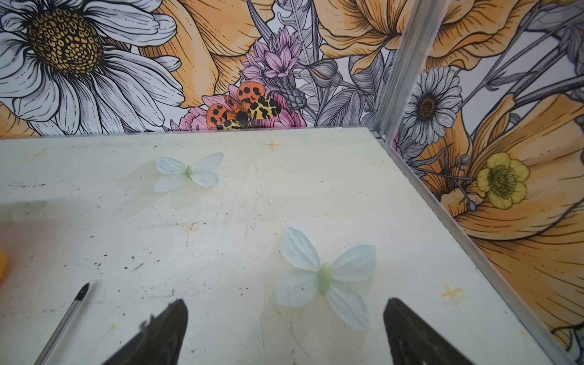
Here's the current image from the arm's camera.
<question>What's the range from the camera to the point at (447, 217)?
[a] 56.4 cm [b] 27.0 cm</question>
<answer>[b] 27.0 cm</answer>
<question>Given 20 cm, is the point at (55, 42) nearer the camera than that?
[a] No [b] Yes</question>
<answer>[a] No</answer>
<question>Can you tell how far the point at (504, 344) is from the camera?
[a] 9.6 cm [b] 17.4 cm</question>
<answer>[b] 17.4 cm</answer>
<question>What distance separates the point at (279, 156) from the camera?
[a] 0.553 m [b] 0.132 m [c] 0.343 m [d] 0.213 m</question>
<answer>[c] 0.343 m</answer>
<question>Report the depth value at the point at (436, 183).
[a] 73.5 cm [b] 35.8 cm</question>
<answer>[b] 35.8 cm</answer>
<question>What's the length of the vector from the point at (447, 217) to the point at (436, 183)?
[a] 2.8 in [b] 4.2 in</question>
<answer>[b] 4.2 in</answer>
